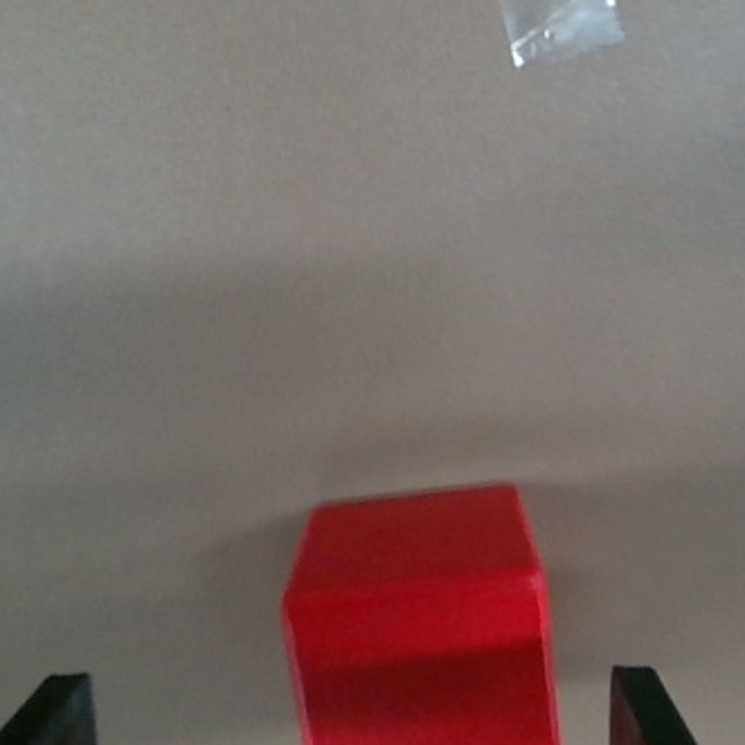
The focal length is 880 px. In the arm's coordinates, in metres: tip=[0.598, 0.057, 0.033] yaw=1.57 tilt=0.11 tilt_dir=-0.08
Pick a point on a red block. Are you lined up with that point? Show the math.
Red block: at (424, 647)
Going straight down, the gripper lands at: (357, 688)
Error right in the image ~ 0.013 m
Error up in the image ~ 0.008 m
Image right, in the arm's axes = (cos(yaw), sin(yaw)) = (cos(1.57), sin(1.57)) = (0.001, 1.000)
Image up, in the arm's axes = (-sin(yaw), cos(yaw)) = (-1.000, 0.001)
Move = error right * image right + error up * image up = 0.013 * (0.001, 1.000) + 0.008 * (-1.000, 0.001) = (-0.008, 0.013) m
Goal = tip + move = (0.598, 0.057) + (-0.008, 0.013) = (0.590, 0.070) m
Distance to move = sqrt((-0.008)**2 + 0.013**2) = 0.015 m
Lined up (within 0.02 m)? 0.015 < 0.02, so yes
